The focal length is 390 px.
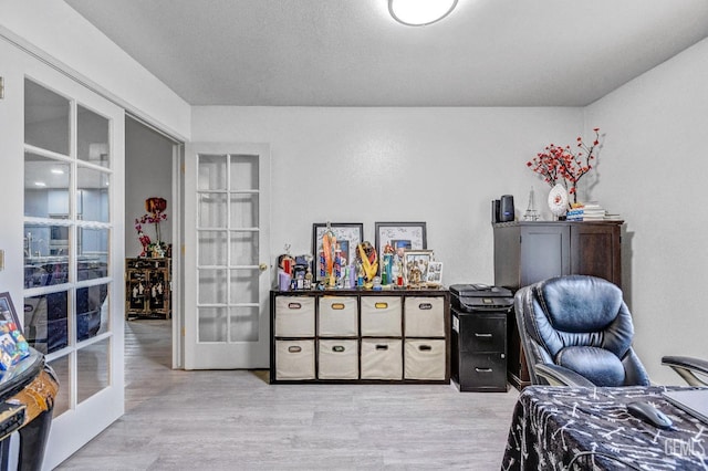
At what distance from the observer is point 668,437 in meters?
1.02

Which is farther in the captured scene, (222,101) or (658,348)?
(222,101)

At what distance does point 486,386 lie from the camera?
327 cm

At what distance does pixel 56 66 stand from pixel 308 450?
8.57 ft

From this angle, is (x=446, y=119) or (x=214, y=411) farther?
(x=446, y=119)

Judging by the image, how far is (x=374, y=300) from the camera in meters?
3.48

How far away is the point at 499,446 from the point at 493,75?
107 inches

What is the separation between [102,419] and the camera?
8.38 feet

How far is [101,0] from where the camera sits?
84.5 inches

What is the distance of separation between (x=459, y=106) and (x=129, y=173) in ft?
18.3

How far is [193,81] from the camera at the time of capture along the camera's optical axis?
3283mm

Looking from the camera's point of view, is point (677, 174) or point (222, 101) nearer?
point (677, 174)

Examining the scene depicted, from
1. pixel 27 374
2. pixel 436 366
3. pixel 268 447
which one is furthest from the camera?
pixel 436 366

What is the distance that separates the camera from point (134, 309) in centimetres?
615

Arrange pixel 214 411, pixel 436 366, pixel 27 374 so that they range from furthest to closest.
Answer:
pixel 436 366 → pixel 214 411 → pixel 27 374

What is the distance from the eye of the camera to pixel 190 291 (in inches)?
149

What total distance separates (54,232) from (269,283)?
1.93 meters

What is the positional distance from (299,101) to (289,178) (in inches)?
29.7

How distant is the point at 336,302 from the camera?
348 cm

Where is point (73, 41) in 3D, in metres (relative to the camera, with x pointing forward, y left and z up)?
(2.24, 1.62, 1.12)

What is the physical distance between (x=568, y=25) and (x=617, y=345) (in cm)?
191

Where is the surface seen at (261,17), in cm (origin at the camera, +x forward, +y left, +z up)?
(230, 55, 129)

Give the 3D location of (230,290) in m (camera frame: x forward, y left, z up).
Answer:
(3.87, 1.23, -0.54)
